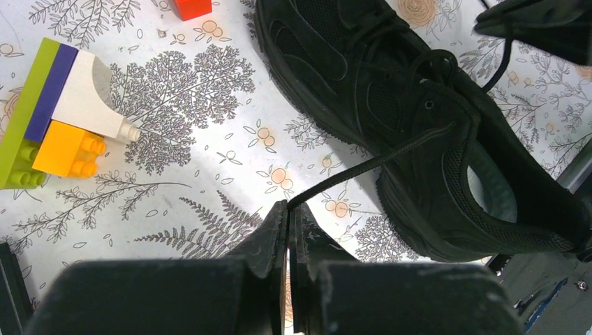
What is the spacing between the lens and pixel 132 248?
0.715 ft

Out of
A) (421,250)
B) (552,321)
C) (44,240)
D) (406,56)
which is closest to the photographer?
(406,56)

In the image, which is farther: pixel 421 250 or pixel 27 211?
pixel 421 250

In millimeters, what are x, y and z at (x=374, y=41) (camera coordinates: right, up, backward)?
(46, 78, -179)

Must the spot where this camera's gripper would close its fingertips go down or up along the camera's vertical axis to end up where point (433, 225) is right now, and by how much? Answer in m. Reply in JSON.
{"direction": "down", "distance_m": 0.020}

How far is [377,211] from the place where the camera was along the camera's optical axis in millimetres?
265

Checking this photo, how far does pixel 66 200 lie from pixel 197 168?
0.091 meters

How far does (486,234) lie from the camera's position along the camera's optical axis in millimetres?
185

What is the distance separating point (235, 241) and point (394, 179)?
13.0 cm

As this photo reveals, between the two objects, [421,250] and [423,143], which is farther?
[421,250]

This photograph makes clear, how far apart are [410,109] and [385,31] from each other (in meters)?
0.049

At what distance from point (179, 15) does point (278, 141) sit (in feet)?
0.413

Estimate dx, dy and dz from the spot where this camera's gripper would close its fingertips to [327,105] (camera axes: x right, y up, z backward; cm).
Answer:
(2.3, 6.5, -6.3)

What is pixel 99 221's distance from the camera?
0.702 feet

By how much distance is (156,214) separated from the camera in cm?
22.3

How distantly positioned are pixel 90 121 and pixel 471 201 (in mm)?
242

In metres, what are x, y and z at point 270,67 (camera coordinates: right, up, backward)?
(-0.022, 0.084, -0.245)

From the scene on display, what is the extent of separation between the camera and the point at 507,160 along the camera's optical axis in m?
0.198

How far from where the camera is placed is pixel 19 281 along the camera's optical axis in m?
0.190

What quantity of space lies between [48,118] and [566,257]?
0.464m

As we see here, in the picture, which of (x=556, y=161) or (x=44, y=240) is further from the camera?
(x=556, y=161)

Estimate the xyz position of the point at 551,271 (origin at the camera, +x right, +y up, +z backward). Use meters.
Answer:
(0.259, -0.103, -0.302)

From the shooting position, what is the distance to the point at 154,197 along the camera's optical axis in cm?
22.4

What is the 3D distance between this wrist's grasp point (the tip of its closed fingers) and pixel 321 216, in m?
0.108

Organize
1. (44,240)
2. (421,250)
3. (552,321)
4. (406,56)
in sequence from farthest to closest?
(552,321) → (421,250) → (44,240) → (406,56)

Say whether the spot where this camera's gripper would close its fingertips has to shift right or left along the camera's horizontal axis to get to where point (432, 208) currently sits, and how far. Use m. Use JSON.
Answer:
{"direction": "right", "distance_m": 0.094}

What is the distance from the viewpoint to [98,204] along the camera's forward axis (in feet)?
0.704
